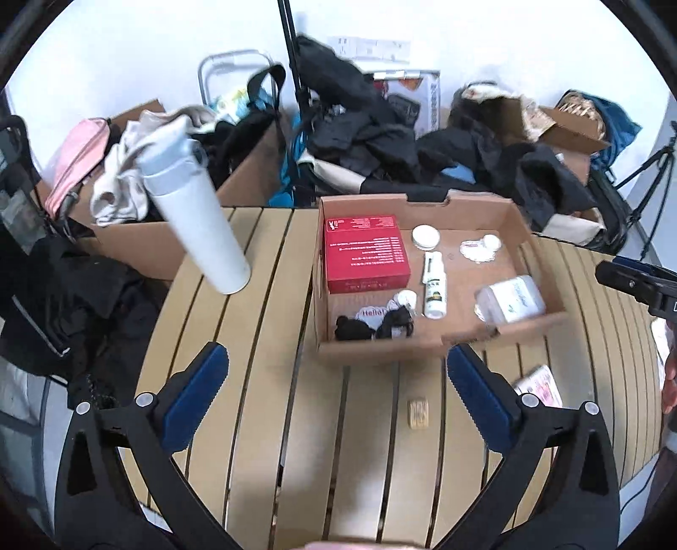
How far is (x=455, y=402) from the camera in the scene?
0.251 metres

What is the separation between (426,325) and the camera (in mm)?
308

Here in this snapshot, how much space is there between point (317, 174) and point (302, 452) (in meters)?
0.477

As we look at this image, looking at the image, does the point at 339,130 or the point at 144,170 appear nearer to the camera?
the point at 144,170

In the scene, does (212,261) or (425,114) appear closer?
(212,261)

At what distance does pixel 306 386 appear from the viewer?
27.5cm

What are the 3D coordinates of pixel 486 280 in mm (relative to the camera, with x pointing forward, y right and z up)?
(339, 221, -16)

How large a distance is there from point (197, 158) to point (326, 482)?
1.148ft

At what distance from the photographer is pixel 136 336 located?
1.560ft

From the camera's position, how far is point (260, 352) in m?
0.299

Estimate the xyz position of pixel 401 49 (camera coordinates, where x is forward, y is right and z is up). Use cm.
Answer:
(56.1, 19.8, 66.8)

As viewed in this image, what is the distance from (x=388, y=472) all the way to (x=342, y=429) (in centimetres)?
7.4

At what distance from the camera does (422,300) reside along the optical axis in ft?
1.073

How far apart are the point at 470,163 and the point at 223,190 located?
0.597 meters

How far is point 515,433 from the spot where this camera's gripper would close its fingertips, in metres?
0.096

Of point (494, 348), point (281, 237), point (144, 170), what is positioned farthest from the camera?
point (281, 237)

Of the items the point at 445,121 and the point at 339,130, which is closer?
the point at 339,130

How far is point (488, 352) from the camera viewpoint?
0.921 ft

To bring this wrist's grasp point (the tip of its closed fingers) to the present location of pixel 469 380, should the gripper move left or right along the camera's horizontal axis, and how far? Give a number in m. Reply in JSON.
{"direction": "right", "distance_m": 0.049}

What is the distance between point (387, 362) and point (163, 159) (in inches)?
12.28

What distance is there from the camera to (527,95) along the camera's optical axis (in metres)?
0.491

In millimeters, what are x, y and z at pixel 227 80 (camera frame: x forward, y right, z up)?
(672, -379, 657)

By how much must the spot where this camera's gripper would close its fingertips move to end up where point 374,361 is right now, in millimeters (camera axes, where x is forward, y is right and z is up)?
(144, 43, -66)

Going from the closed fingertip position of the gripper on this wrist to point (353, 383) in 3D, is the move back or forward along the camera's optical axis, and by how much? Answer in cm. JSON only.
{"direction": "forward", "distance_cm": 14.5}

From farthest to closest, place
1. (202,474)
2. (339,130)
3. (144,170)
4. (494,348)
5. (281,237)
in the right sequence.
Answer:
(339,130) > (281,237) > (494,348) > (202,474) > (144,170)

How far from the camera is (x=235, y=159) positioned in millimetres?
518

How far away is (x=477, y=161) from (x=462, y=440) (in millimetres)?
619
